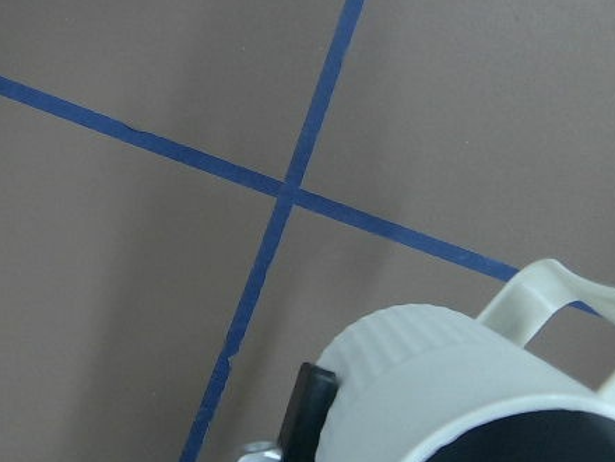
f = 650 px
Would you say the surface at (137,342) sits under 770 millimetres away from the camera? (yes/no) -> Yes.
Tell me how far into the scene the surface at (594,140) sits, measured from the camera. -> Roughly 379 millimetres.
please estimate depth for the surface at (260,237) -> Its depth is about 375 millimetres.
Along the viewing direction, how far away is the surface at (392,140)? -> 374 millimetres, roughly.
